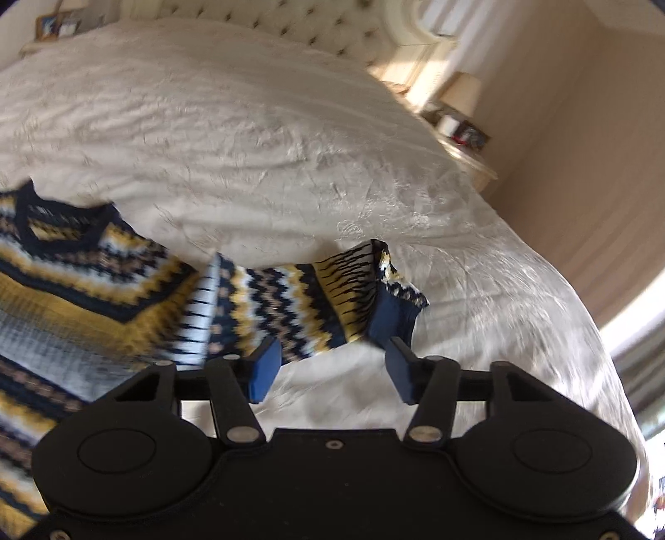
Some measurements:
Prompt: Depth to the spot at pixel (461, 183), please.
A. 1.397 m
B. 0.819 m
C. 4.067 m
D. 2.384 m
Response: B

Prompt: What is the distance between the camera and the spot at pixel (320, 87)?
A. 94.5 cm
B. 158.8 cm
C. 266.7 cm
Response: A

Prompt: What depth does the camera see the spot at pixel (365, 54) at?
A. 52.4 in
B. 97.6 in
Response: A

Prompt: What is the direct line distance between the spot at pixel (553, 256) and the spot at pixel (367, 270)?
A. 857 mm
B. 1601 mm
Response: B

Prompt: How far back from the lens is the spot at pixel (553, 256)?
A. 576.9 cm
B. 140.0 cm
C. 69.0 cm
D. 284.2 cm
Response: B

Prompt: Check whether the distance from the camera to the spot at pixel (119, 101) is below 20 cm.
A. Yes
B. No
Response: B

